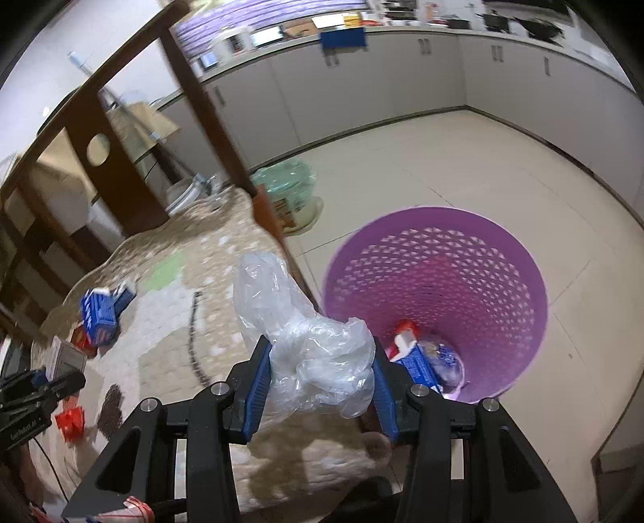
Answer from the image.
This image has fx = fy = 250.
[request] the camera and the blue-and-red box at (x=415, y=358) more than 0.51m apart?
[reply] no
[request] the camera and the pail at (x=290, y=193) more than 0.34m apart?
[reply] yes
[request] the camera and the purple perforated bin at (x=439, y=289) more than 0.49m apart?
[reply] no
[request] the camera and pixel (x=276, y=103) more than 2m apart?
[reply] no
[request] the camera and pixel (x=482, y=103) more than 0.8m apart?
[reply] yes
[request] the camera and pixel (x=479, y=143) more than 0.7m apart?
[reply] yes
